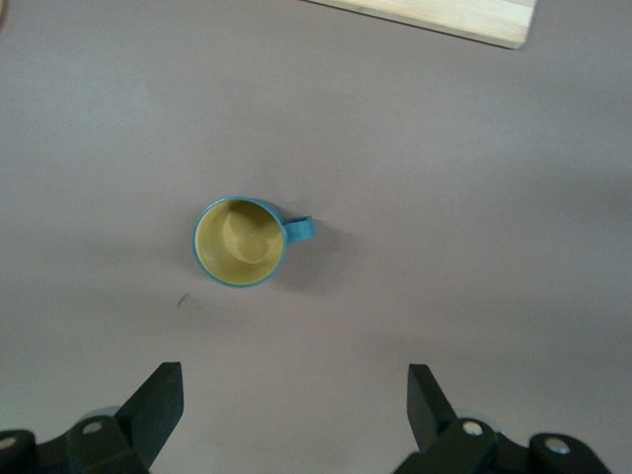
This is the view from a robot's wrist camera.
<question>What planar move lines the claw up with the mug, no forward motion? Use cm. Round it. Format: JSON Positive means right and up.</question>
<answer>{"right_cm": -8, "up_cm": 5}</answer>
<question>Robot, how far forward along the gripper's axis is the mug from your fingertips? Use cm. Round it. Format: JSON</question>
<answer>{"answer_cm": 27}</answer>
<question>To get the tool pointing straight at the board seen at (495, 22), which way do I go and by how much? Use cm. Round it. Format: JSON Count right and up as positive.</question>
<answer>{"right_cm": 19, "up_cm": 27}</answer>
